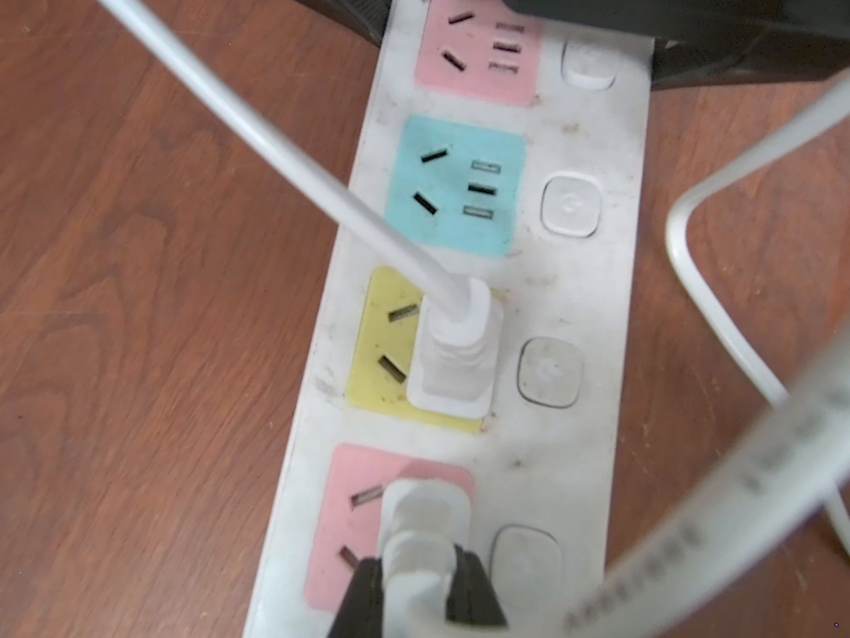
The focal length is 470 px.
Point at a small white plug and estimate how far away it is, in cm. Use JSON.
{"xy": [437, 503], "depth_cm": 10.0}
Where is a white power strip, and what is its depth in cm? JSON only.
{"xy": [540, 453], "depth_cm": 10.9}
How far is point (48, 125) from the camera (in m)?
0.161
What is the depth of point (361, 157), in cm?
12.5
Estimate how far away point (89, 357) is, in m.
0.144
